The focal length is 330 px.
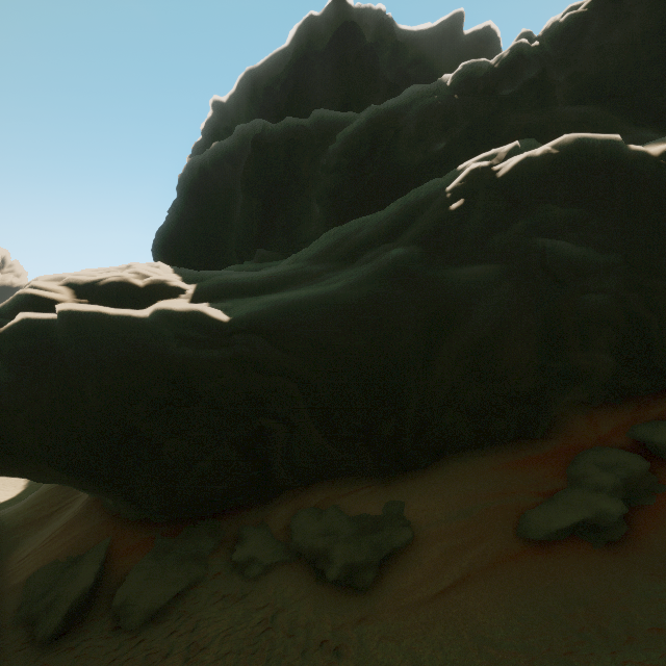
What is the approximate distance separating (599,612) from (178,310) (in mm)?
10667

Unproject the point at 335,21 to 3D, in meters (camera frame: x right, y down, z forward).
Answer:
(0.33, -39.08, 41.75)

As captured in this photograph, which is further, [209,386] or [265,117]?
[265,117]

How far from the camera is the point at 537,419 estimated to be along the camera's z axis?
32.0ft

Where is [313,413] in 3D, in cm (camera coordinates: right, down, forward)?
(-59, 248, 1023)

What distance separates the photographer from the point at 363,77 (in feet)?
136

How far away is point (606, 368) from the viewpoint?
387 inches

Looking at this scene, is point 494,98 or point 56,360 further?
point 494,98

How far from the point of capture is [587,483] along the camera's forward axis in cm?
834

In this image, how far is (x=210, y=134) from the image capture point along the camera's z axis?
168 ft

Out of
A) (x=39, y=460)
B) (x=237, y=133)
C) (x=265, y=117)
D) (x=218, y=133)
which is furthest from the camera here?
(x=218, y=133)

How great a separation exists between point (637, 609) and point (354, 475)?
6.76 meters

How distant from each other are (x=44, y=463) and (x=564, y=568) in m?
14.4

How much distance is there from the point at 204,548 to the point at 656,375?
1499 centimetres

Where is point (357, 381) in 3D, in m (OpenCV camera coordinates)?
(0.68, 1.34, 9.23)

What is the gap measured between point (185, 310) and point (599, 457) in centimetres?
1158

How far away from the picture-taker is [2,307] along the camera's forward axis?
11812 millimetres

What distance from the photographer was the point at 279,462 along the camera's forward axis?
37.6 ft

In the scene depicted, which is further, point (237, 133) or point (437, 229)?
point (237, 133)

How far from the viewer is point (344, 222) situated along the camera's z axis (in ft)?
74.3

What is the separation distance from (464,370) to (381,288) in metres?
3.52

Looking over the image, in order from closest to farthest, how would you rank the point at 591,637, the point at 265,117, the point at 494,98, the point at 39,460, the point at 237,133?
the point at 591,637, the point at 39,460, the point at 494,98, the point at 237,133, the point at 265,117

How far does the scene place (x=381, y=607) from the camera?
716 cm
